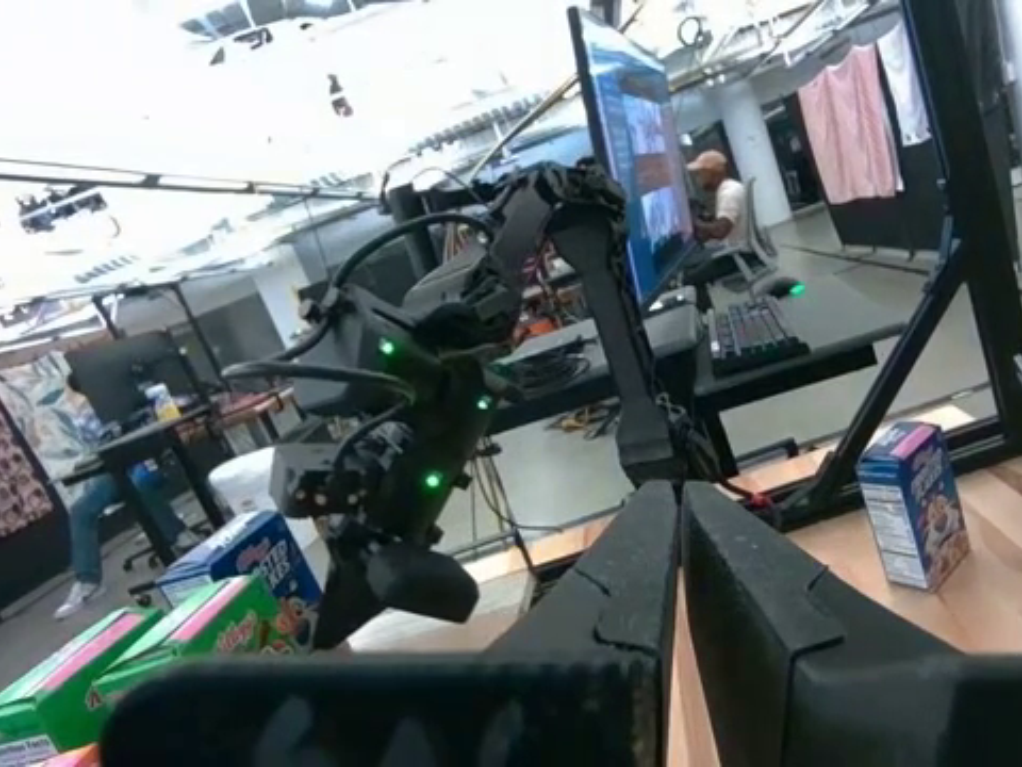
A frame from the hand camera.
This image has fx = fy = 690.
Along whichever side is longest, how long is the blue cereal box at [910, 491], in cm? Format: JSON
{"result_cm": 14.0}
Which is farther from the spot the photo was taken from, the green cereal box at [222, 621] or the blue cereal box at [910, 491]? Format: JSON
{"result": "blue cereal box"}
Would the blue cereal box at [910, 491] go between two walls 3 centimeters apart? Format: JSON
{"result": false}
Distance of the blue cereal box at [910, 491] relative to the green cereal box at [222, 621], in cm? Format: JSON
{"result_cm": 47.9}
